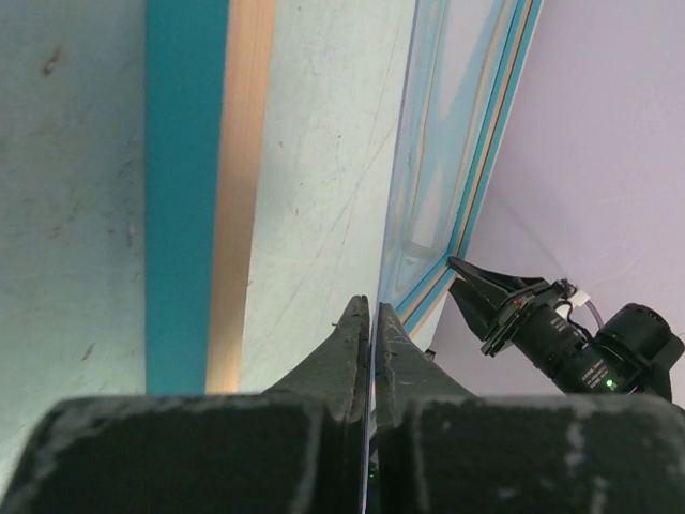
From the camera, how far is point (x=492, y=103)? 0.444 m
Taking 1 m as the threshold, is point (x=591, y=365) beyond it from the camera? no
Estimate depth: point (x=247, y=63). 0.103 m
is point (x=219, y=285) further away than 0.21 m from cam no
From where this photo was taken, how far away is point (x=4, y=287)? 0.089 m
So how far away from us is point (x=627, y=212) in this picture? 0.579 m
